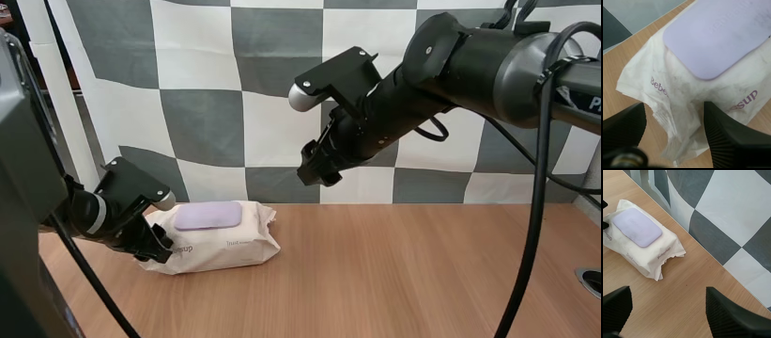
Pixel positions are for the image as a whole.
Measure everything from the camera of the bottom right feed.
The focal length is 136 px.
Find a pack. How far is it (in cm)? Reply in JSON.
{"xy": [646, 257], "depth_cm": 29.0}
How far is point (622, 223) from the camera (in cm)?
30.6
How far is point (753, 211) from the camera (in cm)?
25.2
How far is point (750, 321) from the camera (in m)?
0.062
